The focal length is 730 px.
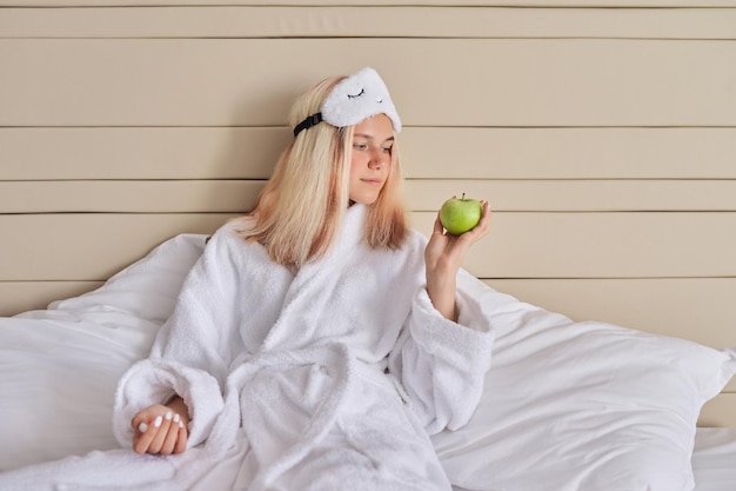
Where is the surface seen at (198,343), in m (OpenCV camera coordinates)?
(-0.35, 0.20, 1.50)

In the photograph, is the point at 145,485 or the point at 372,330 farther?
the point at 372,330

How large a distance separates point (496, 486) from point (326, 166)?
0.74 m

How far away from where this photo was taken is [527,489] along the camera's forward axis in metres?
1.32

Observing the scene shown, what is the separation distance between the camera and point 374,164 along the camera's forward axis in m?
1.59

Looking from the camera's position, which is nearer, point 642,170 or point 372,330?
point 372,330

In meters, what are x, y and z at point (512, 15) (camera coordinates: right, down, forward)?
(0.35, -0.56, 1.77)

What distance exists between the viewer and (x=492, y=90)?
1774 mm

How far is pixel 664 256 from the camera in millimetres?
1808

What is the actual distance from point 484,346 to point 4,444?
0.92 m

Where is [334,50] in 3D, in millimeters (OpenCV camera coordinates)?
(-81, -474, 1766)

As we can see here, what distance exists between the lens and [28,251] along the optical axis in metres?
1.79

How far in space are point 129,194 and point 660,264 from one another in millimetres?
1320

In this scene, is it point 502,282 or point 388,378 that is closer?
point 388,378

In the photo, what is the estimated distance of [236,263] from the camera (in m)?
1.59

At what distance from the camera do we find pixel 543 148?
1784 millimetres

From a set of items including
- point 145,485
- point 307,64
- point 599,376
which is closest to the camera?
point 145,485

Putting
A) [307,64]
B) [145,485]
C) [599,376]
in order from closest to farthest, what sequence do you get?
[145,485]
[599,376]
[307,64]

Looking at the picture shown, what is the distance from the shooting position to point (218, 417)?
1.33 metres

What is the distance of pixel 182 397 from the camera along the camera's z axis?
4.42 ft

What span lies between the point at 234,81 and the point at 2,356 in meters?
0.80

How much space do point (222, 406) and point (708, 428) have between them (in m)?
1.17

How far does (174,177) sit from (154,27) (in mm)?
363
